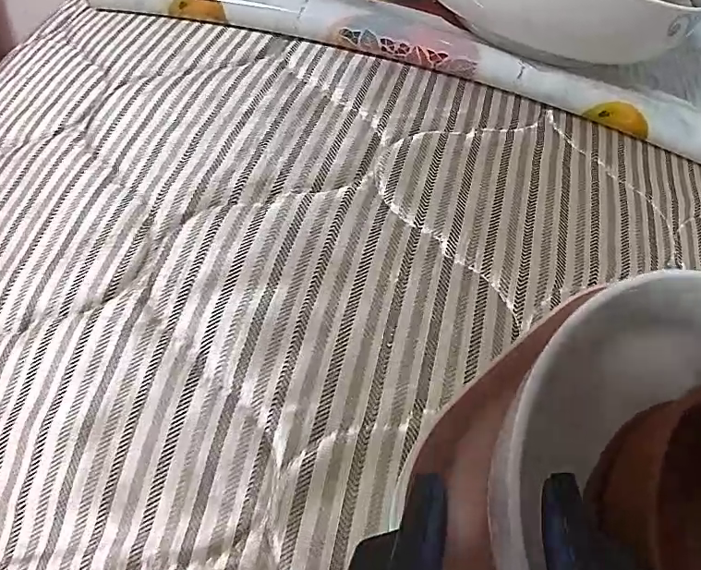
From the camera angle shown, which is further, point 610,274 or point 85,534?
point 610,274

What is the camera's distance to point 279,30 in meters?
0.297

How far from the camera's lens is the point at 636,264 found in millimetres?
237

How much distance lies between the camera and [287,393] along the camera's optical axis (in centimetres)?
19.1

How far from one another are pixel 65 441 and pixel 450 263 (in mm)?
162

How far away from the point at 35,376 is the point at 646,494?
199 mm

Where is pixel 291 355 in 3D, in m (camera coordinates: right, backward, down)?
(-0.021, -0.199, 0.024)

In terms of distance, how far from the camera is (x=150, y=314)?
0.204 metres

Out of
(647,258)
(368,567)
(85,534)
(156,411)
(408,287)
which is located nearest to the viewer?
(368,567)

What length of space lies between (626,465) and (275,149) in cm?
20.0

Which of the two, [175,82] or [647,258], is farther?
[175,82]

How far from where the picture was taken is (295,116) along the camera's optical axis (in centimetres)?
26.6

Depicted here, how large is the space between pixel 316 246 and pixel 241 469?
9.2 cm

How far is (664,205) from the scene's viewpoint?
0.261m

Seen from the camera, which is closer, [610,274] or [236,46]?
[610,274]

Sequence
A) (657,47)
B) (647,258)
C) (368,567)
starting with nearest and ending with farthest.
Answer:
(368,567), (647,258), (657,47)

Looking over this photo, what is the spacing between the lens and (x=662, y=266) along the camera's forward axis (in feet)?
0.782

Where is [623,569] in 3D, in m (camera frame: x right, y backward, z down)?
(0.041, -0.073, 0.045)

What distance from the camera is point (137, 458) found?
174 millimetres

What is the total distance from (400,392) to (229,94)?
0.568ft

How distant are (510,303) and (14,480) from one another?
20.0 centimetres

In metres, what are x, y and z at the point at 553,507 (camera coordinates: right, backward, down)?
(0.036, -0.094, 0.041)

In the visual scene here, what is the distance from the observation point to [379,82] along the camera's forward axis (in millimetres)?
287
